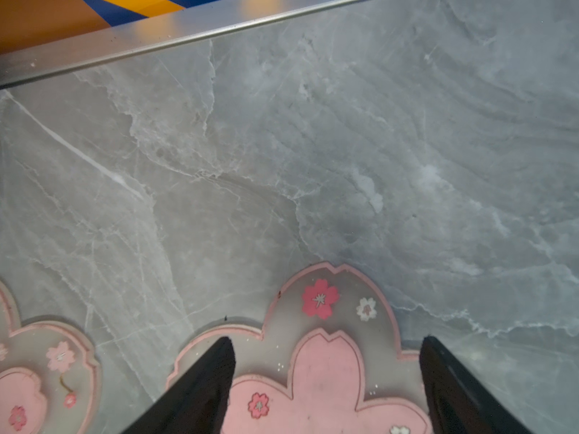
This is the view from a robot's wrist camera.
What's the z-distance of the pink flower located at (x=318, y=296) from the camera? Give it in cm. A rough figure will do. Don't use digits.
Twelve centimetres.

